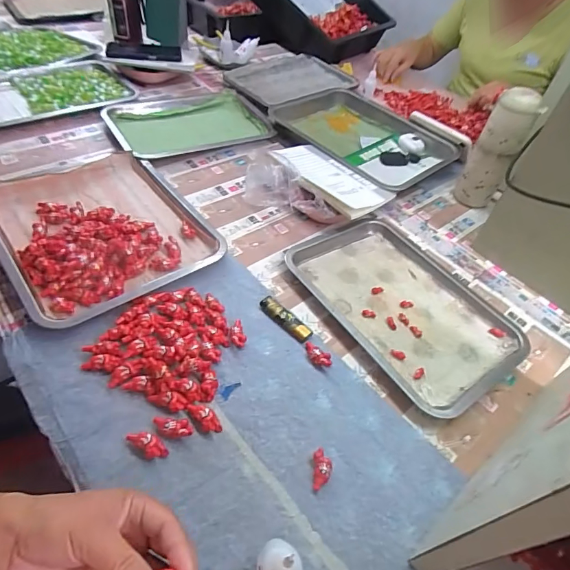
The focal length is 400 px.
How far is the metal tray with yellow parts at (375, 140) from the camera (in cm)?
85.7
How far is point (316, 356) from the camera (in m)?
0.480
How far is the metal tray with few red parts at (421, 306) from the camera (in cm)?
57.1
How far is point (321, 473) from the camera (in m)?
0.392
